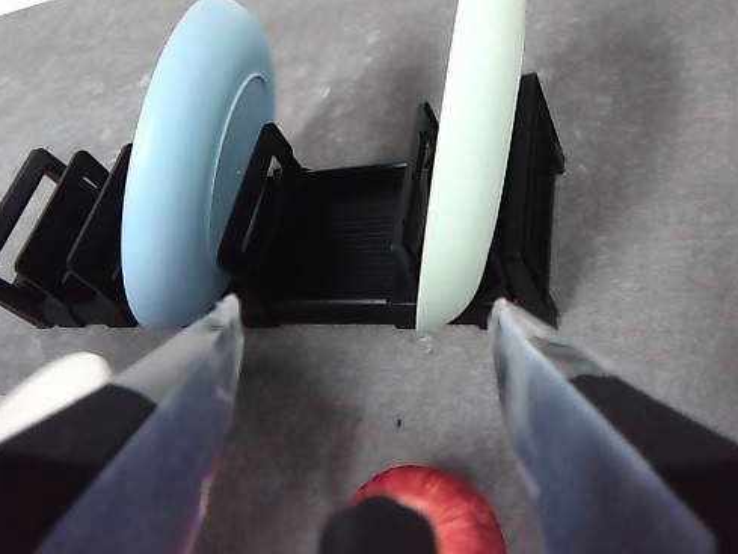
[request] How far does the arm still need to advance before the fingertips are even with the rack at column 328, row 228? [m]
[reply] 0.317
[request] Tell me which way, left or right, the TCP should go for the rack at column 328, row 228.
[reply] left
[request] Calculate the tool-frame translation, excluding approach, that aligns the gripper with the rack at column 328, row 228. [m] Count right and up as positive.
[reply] [-0.027, -0.124]
